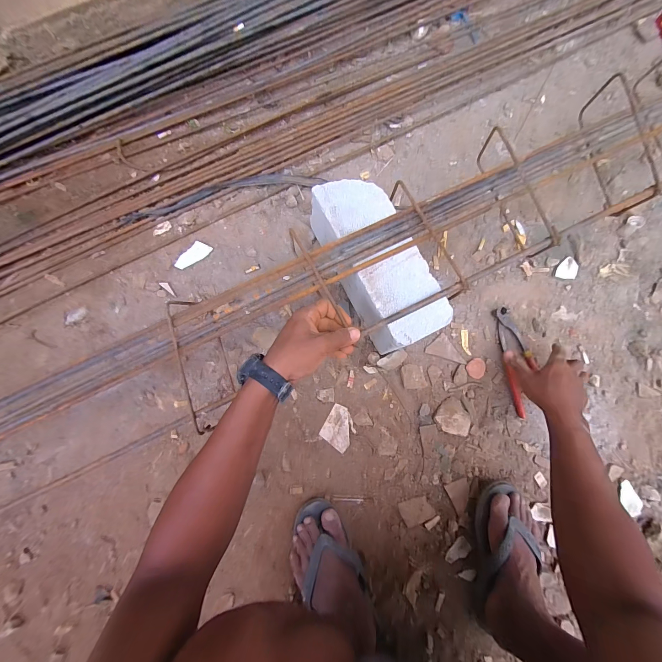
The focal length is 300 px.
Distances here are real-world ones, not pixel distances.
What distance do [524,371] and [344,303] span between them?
13.76 inches

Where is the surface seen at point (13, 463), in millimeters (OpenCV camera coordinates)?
(-614, 257, 576)

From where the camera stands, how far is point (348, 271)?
0.434 metres

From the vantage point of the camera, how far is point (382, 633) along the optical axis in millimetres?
521

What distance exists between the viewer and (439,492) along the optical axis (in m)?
0.567

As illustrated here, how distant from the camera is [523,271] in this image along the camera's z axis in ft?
2.088

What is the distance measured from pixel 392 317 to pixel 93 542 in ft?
2.228

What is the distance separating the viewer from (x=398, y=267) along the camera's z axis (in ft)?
1.444

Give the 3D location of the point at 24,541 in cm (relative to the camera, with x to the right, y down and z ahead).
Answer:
(-57.2, 39.4, 55.5)

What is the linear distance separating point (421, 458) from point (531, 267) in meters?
0.465

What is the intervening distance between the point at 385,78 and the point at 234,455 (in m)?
0.867

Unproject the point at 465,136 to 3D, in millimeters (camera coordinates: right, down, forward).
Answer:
(311, -450, 689)

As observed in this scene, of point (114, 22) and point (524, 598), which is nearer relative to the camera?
point (524, 598)

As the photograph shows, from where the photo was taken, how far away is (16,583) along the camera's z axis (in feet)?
1.762

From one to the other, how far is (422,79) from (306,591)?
108.9cm

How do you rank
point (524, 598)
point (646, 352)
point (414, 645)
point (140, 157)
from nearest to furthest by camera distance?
1. point (524, 598)
2. point (414, 645)
3. point (646, 352)
4. point (140, 157)

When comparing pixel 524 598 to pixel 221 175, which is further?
pixel 221 175

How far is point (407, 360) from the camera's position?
61.7cm

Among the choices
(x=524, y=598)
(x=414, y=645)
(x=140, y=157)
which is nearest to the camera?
(x=524, y=598)

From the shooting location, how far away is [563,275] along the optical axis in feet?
2.063

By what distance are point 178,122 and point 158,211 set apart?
8.99 inches

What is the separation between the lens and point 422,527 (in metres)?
0.554

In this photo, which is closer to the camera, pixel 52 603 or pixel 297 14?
pixel 52 603
